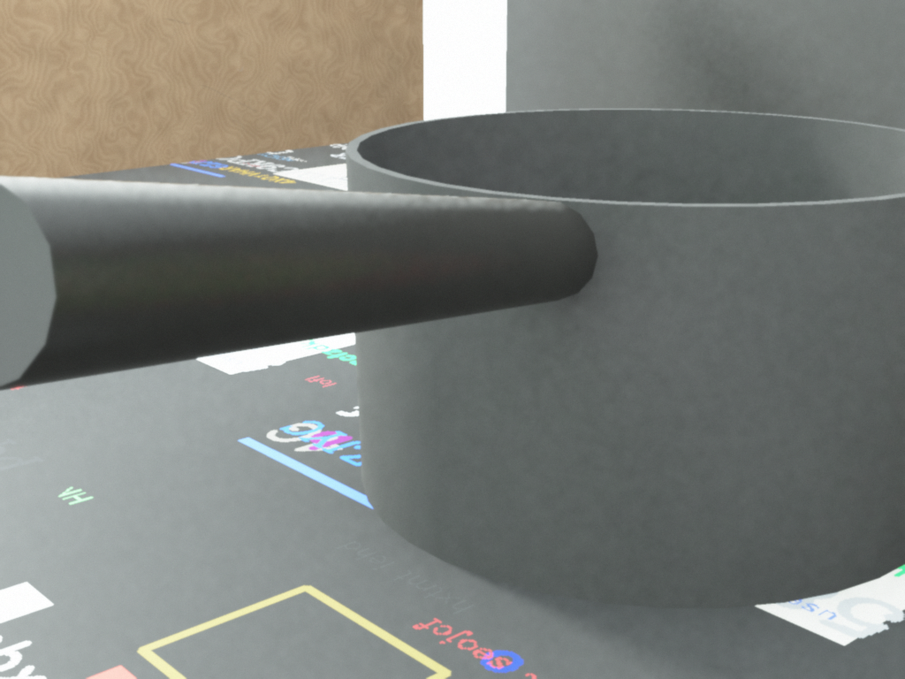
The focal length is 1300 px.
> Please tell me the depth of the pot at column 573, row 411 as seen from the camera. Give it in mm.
292 mm.
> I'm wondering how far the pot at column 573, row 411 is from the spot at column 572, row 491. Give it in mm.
20 mm.
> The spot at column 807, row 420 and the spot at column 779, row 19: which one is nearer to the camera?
The spot at column 807, row 420.
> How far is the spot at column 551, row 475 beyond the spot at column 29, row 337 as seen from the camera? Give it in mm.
172 mm.
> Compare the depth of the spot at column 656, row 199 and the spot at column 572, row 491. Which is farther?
The spot at column 656, row 199.
